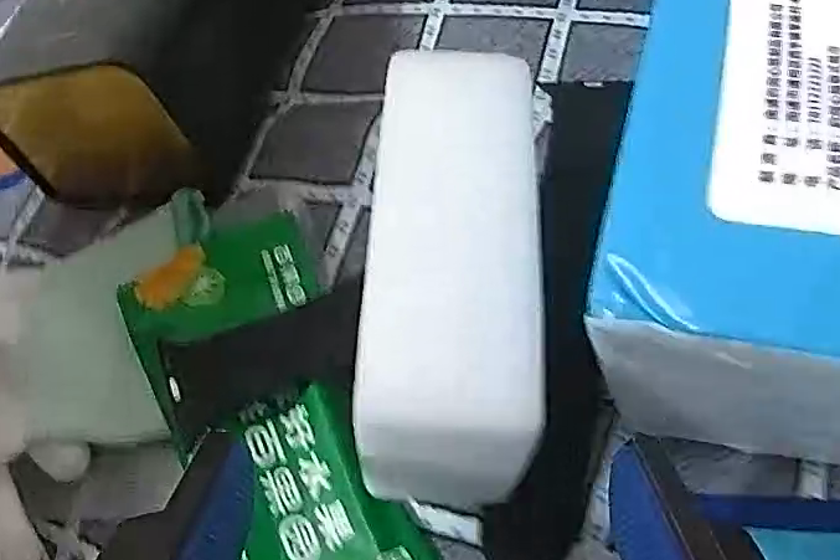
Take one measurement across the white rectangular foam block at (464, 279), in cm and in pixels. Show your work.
Actual size ≈ 3.0 cm
Edges: (365, 274), (541, 284)
Size in the image = √((541 − 365)² + (284 − 274)²) = 176 px
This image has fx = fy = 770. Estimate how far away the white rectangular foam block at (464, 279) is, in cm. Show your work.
Depth = focal length × actual size ÷ size in the image = 770 × 3.0 ÷ 176 = 13.1 cm
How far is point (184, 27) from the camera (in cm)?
20.0
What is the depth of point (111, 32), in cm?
18.8
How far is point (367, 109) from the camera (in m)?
0.233
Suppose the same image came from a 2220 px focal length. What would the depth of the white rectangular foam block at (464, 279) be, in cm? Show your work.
Depth = focal length × actual size ÷ size in the image = 2220 × 3.0 ÷ 176 = 37.8 cm
